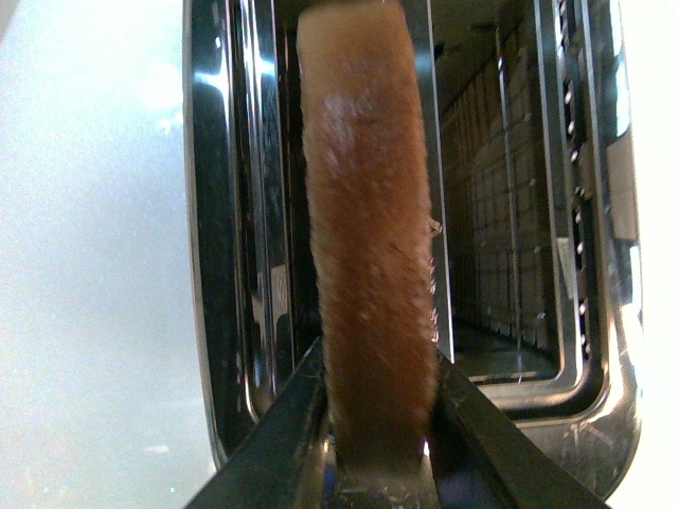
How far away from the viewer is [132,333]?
317 mm

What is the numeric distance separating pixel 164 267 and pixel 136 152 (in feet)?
0.299

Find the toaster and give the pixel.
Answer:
(509, 266)

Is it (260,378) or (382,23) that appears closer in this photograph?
(382,23)

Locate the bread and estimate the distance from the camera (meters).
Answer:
(366, 234), 0.069 meters

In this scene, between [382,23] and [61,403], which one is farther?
[61,403]

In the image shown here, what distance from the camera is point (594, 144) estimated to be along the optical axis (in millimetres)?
143

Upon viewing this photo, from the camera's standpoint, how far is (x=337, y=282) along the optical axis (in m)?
0.071

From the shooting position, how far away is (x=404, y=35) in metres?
0.074

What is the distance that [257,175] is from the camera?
13.4 centimetres

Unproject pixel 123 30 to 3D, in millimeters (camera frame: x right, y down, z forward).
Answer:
(-166, -176, 321)

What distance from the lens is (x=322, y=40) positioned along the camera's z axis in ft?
0.239

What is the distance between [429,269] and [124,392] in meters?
0.317

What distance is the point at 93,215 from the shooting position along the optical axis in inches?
12.50

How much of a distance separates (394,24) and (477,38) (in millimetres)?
128

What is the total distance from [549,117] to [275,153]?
0.315 ft

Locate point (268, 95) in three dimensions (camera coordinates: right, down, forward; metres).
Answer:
(-0.023, -0.053, 0.136)

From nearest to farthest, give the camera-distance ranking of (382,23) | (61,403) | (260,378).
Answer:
(382,23), (260,378), (61,403)

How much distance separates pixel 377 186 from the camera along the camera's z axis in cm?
6.9
